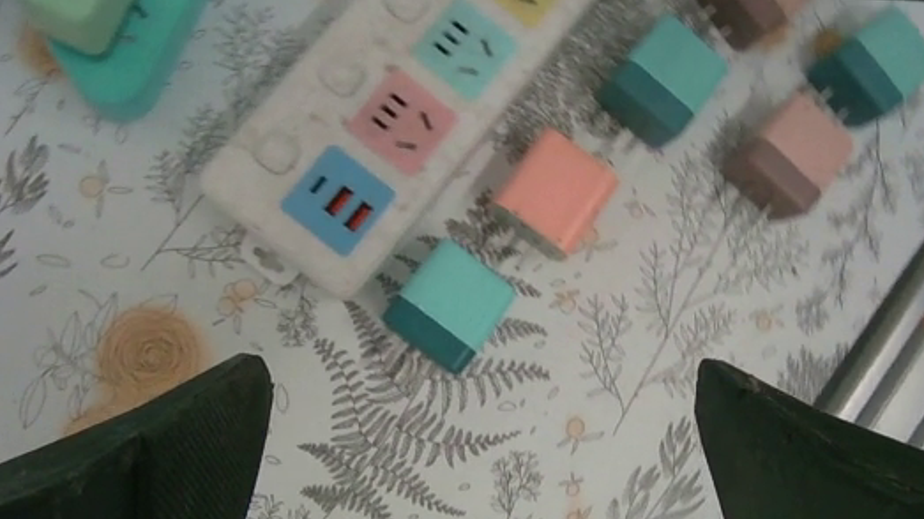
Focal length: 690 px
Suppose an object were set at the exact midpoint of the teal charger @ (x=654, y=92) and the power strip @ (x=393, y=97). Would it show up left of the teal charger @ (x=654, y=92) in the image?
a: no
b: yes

b

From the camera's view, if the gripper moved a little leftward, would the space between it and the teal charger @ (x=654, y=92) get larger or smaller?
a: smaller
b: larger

b

